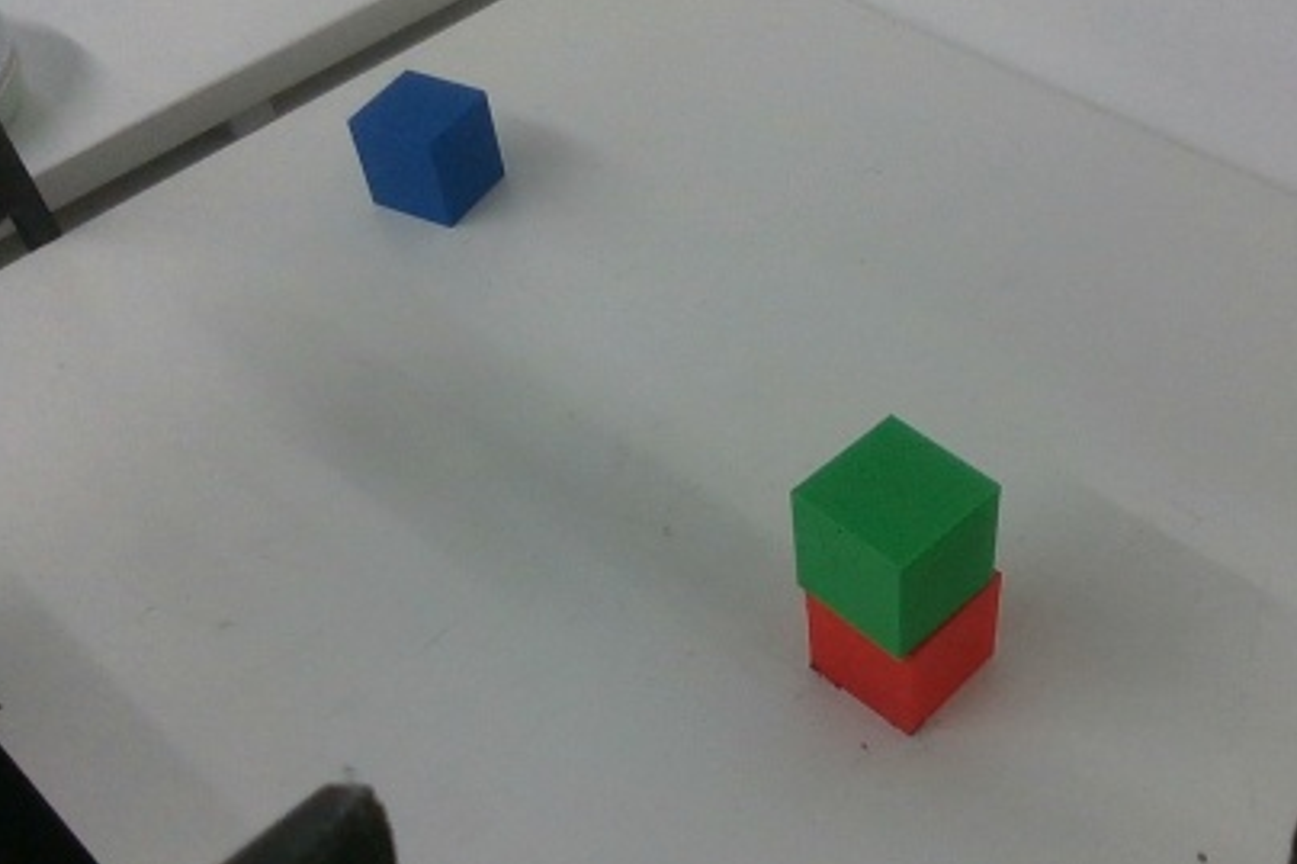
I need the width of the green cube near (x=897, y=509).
About 6.8 cm.
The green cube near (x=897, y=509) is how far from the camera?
The depth is 47.0 cm.
